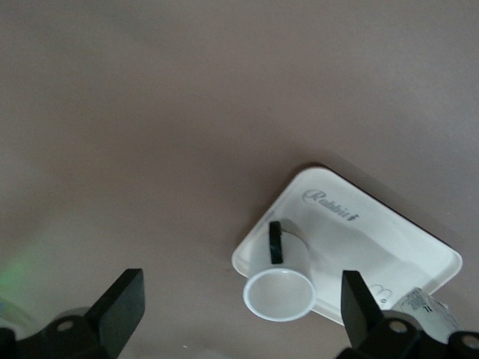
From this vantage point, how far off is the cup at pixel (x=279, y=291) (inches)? 19.0
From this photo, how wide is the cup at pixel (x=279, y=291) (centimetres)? 8.2
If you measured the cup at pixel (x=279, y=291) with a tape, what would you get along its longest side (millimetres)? 120
